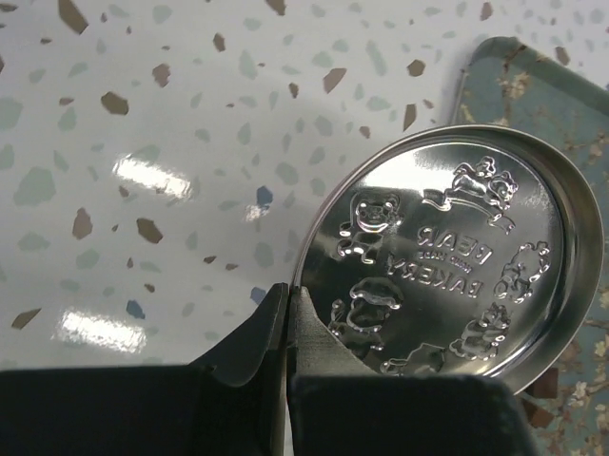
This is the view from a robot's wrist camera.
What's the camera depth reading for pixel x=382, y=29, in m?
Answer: about 0.32 metres
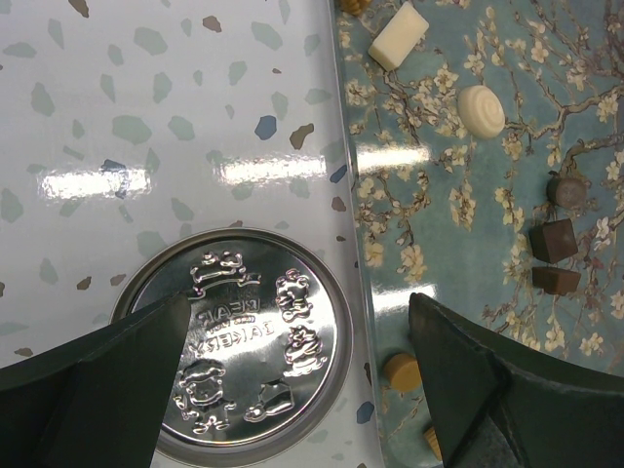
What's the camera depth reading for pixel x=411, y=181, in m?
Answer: about 0.25 metres
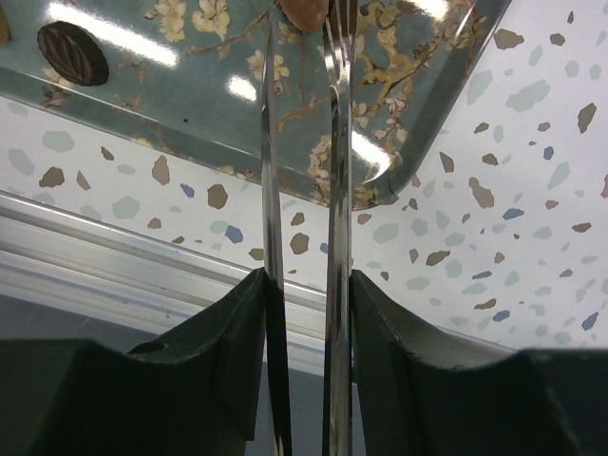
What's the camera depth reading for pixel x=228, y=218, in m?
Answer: about 0.27 metres
